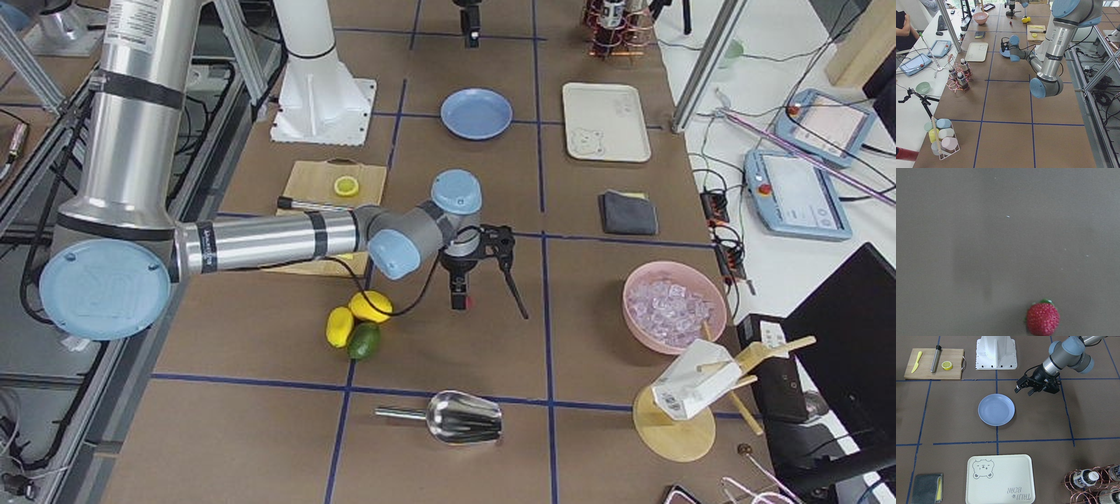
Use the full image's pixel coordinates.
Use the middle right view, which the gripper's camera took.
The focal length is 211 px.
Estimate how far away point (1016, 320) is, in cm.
23.5
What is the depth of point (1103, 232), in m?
0.23
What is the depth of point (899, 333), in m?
0.24
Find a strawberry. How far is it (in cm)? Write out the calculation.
Pixel: (1042, 319)
Edges: (1034, 303), (1050, 335)
Apparent span = sqrt((1050 - 1034)**2 + (335 - 303)**2) = 36 px
Physical span ~ 3.5 cm
Distance from the camera = focal length * physical span / apparent span = 211 * 3.5 / 36 = 20.5 cm
